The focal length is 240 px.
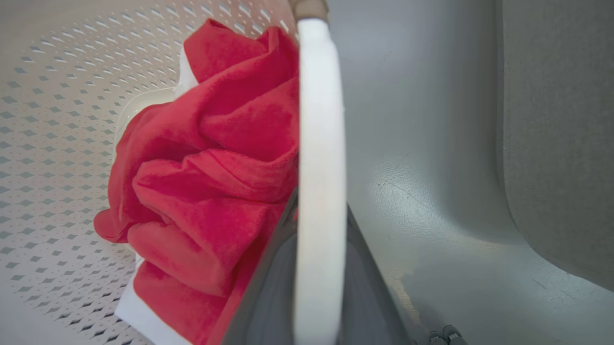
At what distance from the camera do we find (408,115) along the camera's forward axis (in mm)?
205

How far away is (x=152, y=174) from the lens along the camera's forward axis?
0.374 feet

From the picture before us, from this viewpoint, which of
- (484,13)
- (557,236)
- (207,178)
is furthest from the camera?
(484,13)

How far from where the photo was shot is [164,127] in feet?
0.365

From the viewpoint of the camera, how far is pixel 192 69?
13.1cm

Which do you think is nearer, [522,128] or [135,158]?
[135,158]

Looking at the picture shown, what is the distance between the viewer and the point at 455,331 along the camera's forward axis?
0.559ft

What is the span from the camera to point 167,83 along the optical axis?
0.814 ft

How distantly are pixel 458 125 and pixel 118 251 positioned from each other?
34.0 centimetres

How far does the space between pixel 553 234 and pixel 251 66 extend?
22.7 cm

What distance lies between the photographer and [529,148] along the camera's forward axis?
0.175 meters

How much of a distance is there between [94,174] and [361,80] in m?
0.290

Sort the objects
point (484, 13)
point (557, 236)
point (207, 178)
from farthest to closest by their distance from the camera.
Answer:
point (484, 13)
point (557, 236)
point (207, 178)

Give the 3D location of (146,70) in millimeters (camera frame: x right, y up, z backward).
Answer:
(-161, 101, -231)

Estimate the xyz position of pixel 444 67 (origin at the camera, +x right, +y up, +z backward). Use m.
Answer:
(0.121, 0.091, -0.203)

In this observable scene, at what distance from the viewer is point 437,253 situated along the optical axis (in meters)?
0.184

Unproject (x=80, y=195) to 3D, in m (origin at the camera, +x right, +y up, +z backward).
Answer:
(-0.229, -0.024, -0.229)

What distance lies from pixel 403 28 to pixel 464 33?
0.052 metres

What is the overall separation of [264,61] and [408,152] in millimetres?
143

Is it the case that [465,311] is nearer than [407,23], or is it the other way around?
[465,311]

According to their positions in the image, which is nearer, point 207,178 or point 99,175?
point 207,178

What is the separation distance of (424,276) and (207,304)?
0.519ft

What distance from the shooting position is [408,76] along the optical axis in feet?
0.686
